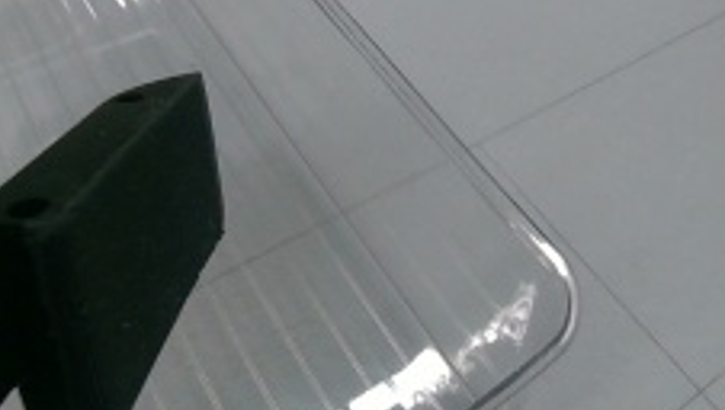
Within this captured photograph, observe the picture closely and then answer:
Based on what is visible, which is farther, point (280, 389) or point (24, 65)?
point (24, 65)

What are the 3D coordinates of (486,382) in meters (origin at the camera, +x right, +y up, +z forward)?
(0.029, -0.042, 0.164)

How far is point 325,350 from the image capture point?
169 mm

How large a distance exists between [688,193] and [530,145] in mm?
48

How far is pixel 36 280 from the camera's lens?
0.07 meters

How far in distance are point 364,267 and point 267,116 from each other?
2.32 inches

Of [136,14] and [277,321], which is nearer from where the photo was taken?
[277,321]

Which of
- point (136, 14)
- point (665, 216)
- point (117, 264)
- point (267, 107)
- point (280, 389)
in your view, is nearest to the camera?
point (117, 264)

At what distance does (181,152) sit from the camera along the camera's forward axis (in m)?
0.09

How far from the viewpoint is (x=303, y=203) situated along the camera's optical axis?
7.61 inches

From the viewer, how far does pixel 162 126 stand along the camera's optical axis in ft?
0.29

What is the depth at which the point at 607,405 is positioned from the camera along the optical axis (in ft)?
0.53

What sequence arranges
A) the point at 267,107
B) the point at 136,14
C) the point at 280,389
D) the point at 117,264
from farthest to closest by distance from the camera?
the point at 136,14
the point at 267,107
the point at 280,389
the point at 117,264

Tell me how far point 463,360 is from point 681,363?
0.178 ft

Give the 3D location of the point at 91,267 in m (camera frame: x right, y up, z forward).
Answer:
(-0.027, -0.006, 0.075)

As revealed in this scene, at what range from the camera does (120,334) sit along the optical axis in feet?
0.27

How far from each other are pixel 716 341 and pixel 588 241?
0.04 m

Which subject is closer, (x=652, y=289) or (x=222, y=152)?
(x=652, y=289)

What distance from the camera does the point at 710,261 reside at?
0.18 m

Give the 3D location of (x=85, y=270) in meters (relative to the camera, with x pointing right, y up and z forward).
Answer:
(-0.027, -0.006, 0.073)

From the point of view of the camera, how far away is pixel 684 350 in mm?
166

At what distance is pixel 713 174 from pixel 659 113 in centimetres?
2.7

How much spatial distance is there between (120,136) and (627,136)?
6.41 inches
